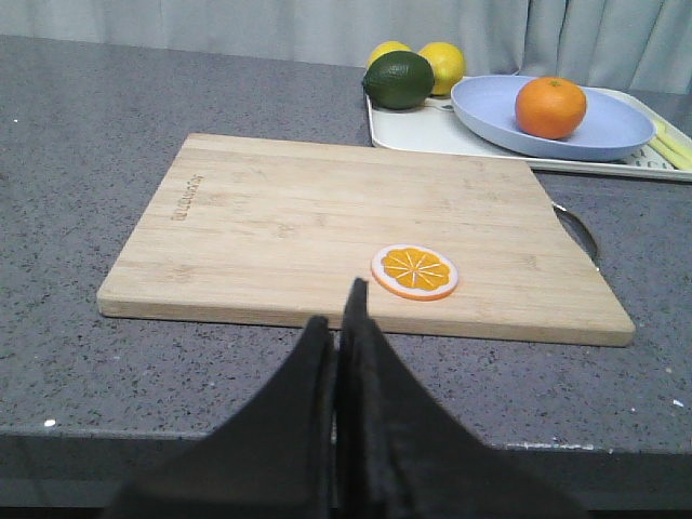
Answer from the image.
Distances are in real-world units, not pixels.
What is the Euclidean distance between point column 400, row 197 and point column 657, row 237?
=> 22.5 centimetres
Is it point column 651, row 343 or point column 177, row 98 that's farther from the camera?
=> Point column 177, row 98
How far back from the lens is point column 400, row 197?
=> 44.3 centimetres
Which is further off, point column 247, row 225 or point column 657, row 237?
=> Point column 657, row 237
